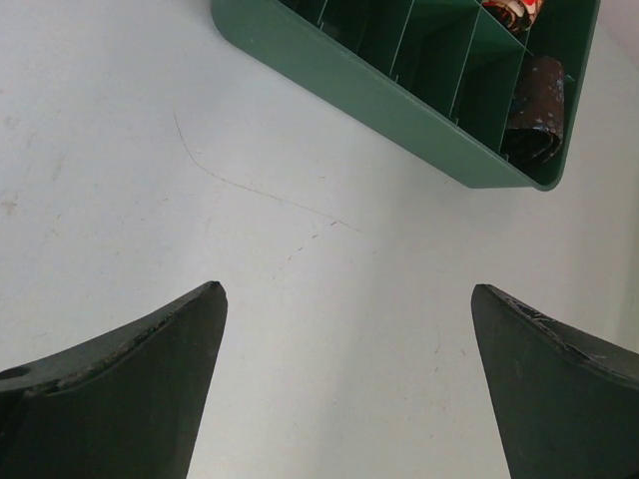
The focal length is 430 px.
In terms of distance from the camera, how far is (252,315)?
0.316 metres

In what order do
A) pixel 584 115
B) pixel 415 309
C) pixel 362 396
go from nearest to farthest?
pixel 362 396, pixel 415 309, pixel 584 115

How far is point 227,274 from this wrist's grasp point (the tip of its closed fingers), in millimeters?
174

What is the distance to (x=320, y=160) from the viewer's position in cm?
34.1

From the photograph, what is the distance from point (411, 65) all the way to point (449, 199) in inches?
5.02

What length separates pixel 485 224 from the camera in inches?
16.90

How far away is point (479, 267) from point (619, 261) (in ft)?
0.917

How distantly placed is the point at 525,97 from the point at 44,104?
1.122ft

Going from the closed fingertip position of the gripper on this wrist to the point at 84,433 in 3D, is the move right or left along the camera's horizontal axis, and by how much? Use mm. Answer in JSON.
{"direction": "left", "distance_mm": 48}

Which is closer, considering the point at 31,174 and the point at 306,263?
the point at 31,174

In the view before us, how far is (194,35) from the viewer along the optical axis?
29.6 centimetres

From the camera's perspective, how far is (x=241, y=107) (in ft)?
1.021

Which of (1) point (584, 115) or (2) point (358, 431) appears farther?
(1) point (584, 115)

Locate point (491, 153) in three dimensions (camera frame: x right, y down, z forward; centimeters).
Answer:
(13.2, -6.6, 31.9)

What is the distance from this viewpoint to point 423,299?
1.284 ft

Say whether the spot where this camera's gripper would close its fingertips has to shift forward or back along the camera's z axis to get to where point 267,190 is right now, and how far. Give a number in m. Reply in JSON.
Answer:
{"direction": "forward", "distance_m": 0.172}

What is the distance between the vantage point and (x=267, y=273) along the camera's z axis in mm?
321

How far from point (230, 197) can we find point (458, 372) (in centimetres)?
27.7

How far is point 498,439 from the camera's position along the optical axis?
0.440 meters

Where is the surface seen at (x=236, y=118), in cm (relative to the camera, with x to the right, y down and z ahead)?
(-5.9, -8.6, 31.0)

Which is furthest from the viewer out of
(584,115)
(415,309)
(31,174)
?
(584,115)

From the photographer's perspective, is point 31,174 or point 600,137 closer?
point 31,174

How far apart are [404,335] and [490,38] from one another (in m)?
0.267

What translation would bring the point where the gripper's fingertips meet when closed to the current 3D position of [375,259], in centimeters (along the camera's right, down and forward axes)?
(4.0, -0.1, 21.6)

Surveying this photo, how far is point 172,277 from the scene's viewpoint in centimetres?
29.0

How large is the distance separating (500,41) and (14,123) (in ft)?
1.164

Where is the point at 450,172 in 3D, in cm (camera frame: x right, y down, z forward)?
(12.2, -6.3, 39.2)
